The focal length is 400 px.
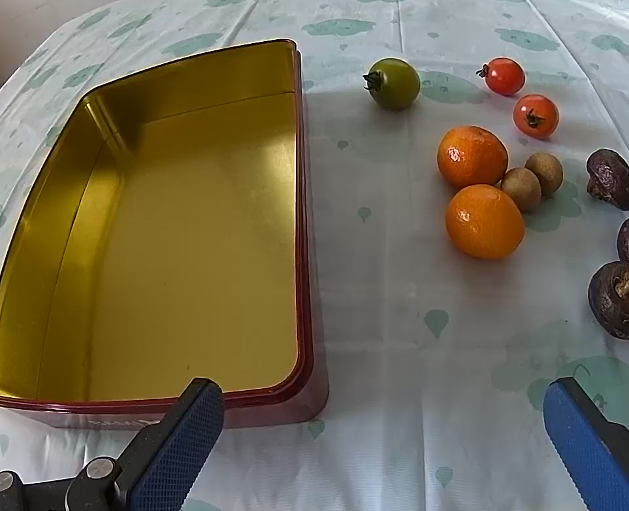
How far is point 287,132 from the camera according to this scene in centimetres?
26.7

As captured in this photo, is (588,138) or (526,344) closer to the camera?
(526,344)

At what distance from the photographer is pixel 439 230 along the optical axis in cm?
20.7

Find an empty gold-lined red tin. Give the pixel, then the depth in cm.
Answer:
(172, 229), 23.5 cm

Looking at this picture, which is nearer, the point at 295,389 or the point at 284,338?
the point at 295,389

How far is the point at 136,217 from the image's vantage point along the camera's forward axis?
246mm

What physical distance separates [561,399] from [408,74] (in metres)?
0.227

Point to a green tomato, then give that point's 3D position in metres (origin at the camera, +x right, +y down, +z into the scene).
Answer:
(394, 83), at (0.050, -0.114, 0.246)

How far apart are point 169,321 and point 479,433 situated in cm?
16.0

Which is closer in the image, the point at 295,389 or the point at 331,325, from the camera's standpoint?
the point at 295,389

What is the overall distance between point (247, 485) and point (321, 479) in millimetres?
33

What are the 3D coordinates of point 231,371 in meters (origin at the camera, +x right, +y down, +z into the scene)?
(-0.040, 0.054, 0.182)

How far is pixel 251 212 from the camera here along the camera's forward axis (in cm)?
23.3

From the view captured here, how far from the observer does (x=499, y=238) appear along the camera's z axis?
17.4 cm

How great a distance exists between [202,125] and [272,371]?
7.71 inches

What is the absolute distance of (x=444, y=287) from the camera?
189mm

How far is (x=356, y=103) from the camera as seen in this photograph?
10.90 inches

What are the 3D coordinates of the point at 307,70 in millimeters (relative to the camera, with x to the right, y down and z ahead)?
(-10, -152, 310)

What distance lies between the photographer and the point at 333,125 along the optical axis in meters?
0.266
